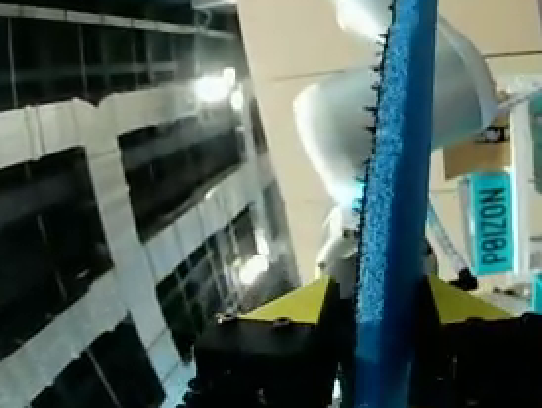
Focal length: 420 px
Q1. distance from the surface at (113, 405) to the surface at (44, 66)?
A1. 4.18 m

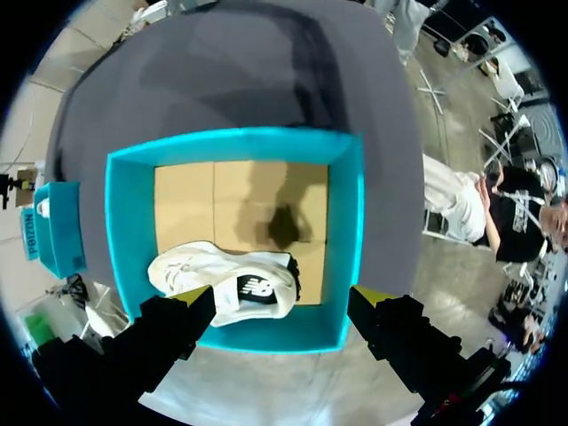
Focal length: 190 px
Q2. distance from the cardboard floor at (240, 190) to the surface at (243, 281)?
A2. 0.16 m

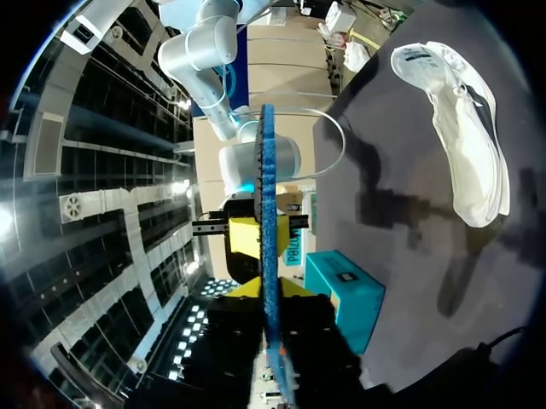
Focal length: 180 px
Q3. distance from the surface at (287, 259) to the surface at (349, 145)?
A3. 1.31 m

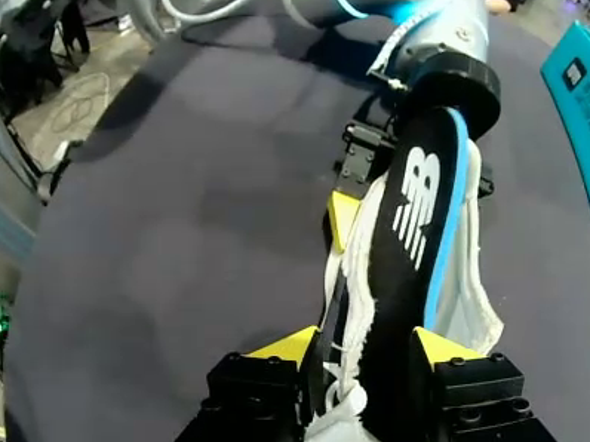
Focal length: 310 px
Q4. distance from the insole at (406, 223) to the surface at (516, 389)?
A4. 0.10 m

